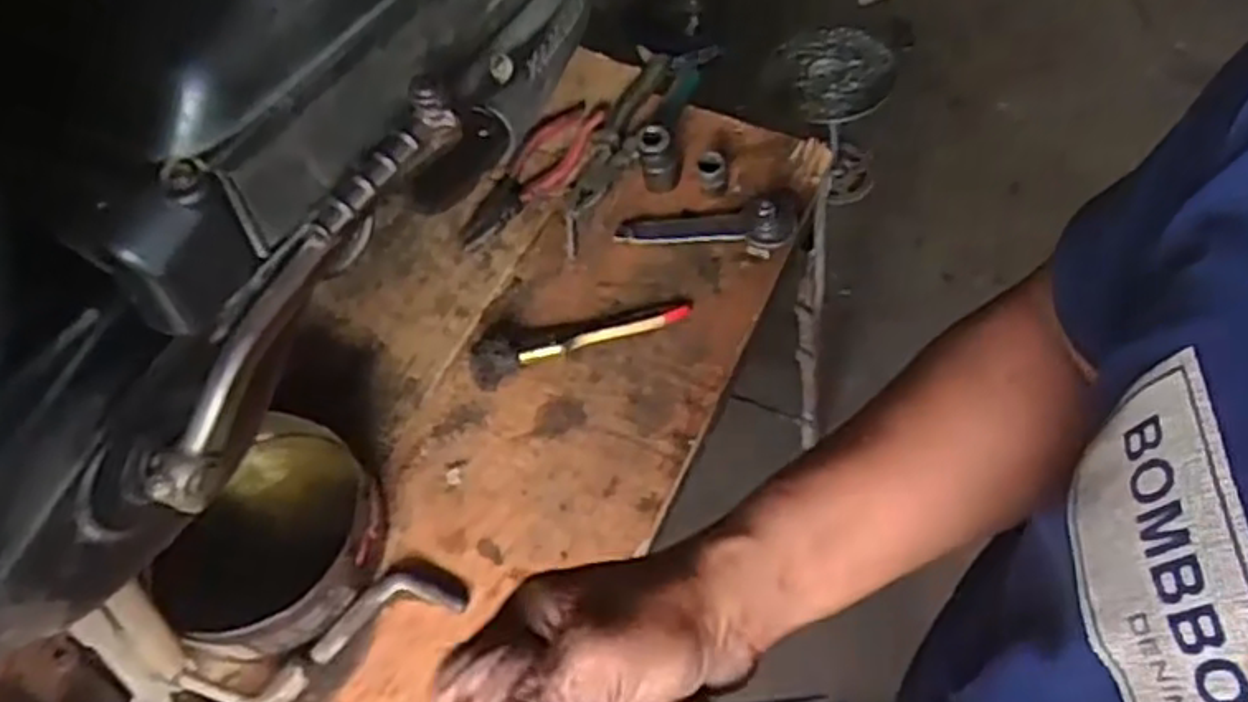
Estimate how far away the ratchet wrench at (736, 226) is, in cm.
73.7
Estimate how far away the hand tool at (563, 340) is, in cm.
70.1
